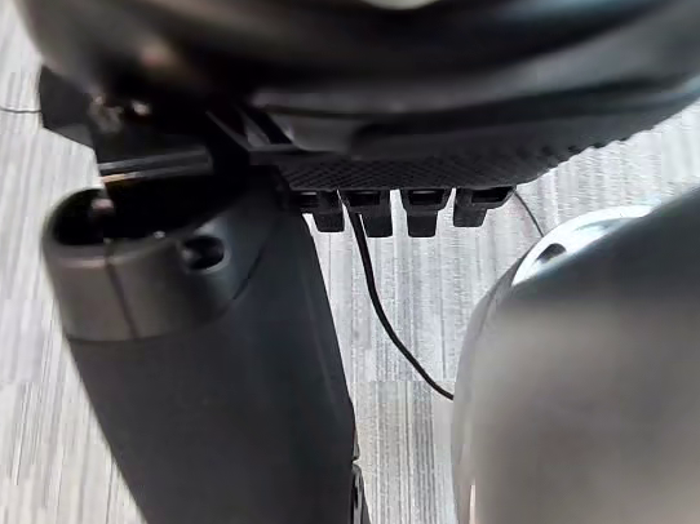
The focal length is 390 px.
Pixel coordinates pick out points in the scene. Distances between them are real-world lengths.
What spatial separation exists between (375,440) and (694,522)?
24.74 inches

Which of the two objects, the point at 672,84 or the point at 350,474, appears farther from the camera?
the point at 350,474

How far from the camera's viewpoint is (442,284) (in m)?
0.643

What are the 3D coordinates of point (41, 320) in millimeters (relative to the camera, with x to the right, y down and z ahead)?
(-712, 138, 961)

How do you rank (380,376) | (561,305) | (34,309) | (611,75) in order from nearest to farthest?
(611,75) < (561,305) < (380,376) < (34,309)

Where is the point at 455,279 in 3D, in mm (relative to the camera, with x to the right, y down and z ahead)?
(178, 29, 637)

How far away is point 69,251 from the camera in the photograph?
0.047m

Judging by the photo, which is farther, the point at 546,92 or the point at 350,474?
the point at 350,474

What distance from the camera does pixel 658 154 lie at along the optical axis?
0.616m

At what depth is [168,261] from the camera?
0.156 feet

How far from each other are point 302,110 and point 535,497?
10.2cm

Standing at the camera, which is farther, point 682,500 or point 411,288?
point 411,288

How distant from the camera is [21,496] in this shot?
87.4 centimetres

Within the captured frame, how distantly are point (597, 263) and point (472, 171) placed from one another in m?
0.026

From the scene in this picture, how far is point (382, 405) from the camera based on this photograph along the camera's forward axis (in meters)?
0.628

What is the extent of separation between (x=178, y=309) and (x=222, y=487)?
3.1cm

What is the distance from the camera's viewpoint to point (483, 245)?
628 mm

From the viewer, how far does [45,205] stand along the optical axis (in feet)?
3.425

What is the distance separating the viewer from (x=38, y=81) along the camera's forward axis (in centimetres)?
5.2

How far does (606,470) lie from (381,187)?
0.237ft

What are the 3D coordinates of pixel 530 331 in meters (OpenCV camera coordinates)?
(0.044, 0.017, 0.091)

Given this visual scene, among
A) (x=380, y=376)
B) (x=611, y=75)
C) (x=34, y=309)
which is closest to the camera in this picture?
(x=611, y=75)

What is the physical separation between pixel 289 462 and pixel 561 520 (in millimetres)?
66
